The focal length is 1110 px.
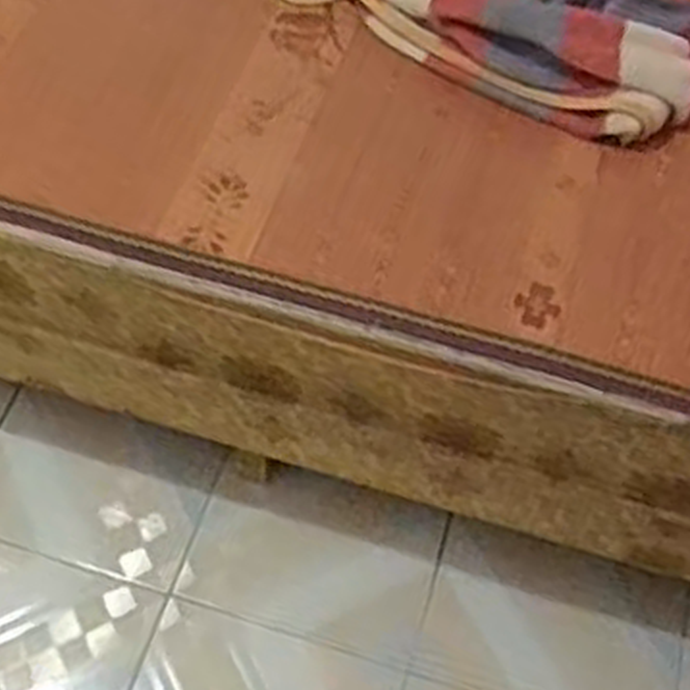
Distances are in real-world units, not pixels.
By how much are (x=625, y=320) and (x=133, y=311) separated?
1.592ft

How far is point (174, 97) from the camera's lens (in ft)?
3.90

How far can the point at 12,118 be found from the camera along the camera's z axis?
3.897 ft

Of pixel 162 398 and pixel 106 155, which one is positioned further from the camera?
pixel 162 398

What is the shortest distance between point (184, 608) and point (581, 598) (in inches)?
18.95

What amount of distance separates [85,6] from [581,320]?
680mm

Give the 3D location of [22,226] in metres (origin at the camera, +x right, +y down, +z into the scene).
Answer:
(-0.330, -0.121, 1.126)

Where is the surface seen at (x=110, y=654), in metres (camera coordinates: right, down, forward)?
(-0.280, 0.368, 1.340)

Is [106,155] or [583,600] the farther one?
[583,600]

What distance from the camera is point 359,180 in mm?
1151

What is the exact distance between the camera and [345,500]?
4.606 ft

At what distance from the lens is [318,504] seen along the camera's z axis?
140.5 cm

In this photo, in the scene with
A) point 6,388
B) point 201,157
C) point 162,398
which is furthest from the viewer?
point 6,388

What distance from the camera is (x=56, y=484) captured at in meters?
1.43

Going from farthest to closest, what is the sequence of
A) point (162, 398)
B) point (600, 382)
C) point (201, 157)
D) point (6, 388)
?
point (6, 388), point (162, 398), point (201, 157), point (600, 382)

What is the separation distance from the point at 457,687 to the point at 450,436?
14.32 inches

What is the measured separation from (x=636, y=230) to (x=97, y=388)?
64.9cm

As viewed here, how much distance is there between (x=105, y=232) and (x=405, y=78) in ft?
1.26

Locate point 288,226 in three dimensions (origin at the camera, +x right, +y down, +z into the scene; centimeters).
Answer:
(-5.7, -11.9, 110.6)

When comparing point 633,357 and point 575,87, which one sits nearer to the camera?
point 633,357

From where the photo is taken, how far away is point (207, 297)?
3.530 feet

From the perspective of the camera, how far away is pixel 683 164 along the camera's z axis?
116.7 cm

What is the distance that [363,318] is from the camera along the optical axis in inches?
41.31
